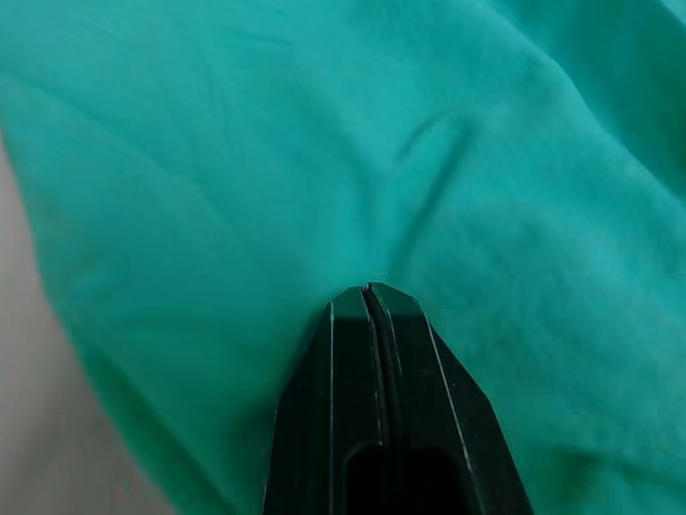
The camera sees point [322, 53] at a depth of 11.7 cm.
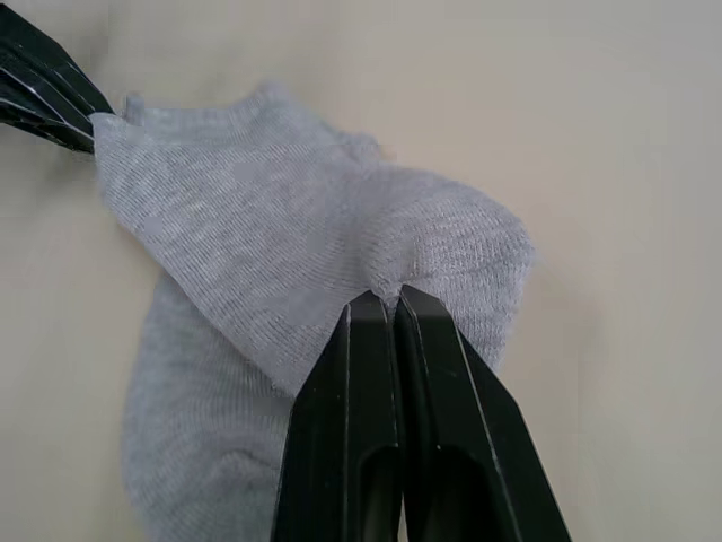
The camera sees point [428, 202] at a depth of 11.0 cm.
